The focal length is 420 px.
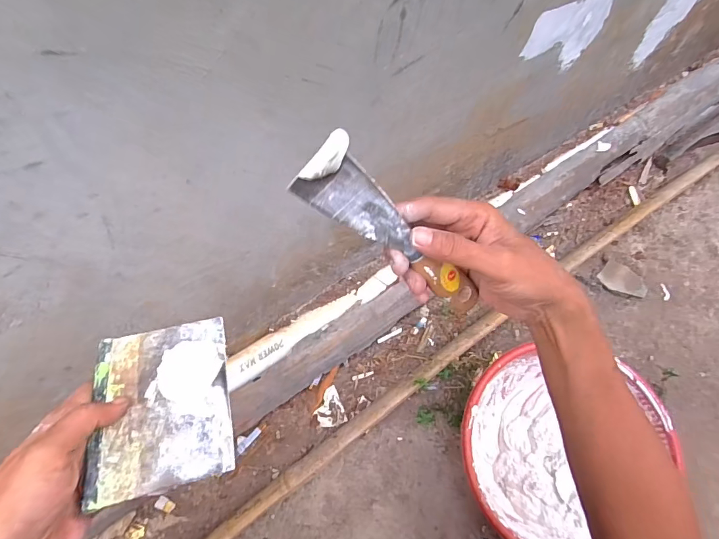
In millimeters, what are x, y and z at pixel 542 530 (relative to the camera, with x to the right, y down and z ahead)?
(231, 329, 511)

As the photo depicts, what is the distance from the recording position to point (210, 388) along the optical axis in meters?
0.30

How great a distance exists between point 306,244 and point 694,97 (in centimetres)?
76.6

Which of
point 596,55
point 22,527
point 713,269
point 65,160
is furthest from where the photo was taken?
point 713,269

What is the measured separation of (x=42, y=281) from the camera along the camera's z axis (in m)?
0.34

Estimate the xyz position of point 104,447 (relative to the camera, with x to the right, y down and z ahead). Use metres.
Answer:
(-0.165, 0.116, 0.281)

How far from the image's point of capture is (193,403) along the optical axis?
0.30m

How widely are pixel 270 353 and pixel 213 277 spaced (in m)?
0.19

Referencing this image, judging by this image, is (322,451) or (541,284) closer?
(541,284)

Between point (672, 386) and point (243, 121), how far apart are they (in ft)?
2.26

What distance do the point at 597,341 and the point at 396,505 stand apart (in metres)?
0.41

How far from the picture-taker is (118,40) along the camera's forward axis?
241mm

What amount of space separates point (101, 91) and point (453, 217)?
0.23 meters

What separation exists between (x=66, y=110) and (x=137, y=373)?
17.9 cm

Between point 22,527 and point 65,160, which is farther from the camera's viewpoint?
point 65,160

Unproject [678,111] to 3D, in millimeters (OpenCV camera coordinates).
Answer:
(577, -285, 718)

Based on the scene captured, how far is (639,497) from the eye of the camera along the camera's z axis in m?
0.28

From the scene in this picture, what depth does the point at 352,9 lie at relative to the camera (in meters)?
0.30

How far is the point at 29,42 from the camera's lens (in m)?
0.22

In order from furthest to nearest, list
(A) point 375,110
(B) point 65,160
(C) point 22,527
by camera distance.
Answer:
(A) point 375,110, (B) point 65,160, (C) point 22,527

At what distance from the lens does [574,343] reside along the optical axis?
28.7 centimetres

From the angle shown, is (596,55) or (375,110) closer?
(375,110)

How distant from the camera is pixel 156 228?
1.198 ft
